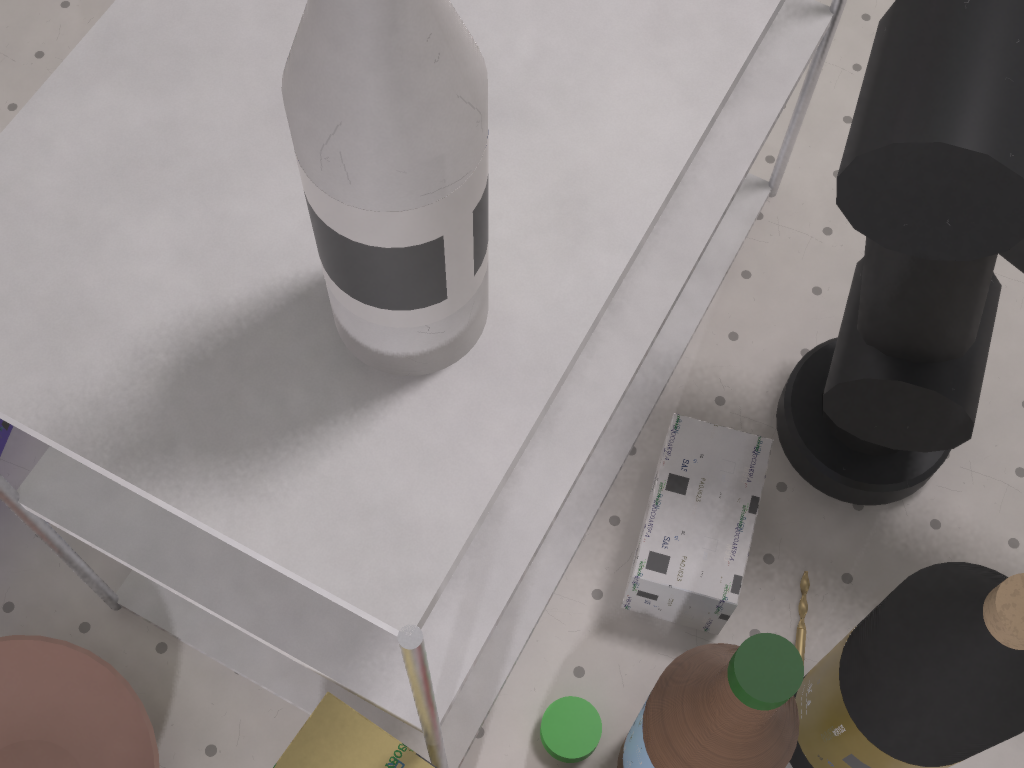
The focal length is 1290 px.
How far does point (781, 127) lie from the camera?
1036mm

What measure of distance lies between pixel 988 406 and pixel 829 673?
0.31 m

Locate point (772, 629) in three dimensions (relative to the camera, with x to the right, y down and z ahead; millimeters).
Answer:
(174, 164, 865)

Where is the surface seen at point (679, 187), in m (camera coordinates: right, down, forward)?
(0.099, -0.116, 0.762)

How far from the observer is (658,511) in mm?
818

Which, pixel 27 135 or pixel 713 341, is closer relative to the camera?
pixel 27 135

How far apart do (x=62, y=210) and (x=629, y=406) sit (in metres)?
0.49

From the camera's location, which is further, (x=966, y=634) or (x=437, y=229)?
(x=966, y=634)

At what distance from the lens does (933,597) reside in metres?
0.61

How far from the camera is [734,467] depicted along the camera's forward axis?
83.1cm

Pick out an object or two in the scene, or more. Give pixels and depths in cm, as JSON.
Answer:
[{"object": "box", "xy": [698, 524], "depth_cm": 81.5}]

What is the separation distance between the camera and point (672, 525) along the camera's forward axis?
81.4 centimetres

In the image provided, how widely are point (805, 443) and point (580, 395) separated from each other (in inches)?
9.65

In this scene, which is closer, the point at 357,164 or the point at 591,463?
the point at 357,164

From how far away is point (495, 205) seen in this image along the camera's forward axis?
20.53 inches

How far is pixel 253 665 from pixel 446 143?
555 mm

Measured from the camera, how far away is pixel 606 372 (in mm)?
710

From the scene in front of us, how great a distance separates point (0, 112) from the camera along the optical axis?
1.03 metres
